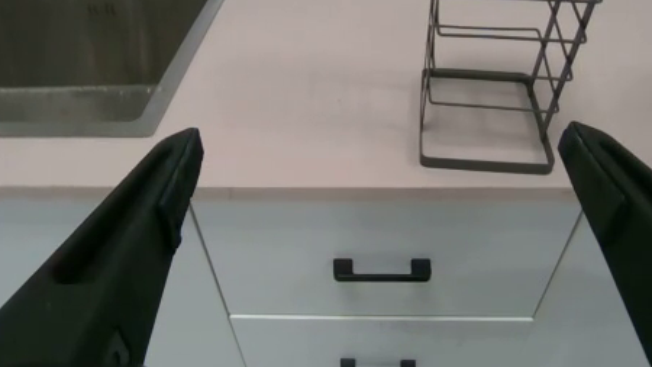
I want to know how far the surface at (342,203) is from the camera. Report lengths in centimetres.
The surface at (342,203) sits about 44.4 centimetres away.
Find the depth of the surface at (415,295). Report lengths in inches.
The camera is 21.4 inches from the surface at (415,295).
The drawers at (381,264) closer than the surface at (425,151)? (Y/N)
N
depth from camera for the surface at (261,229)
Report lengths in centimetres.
47.5 centimetres or so.
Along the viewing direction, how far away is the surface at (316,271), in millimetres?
Around 519 millimetres.
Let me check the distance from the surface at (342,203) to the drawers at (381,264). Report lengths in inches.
Around 4.0 inches.
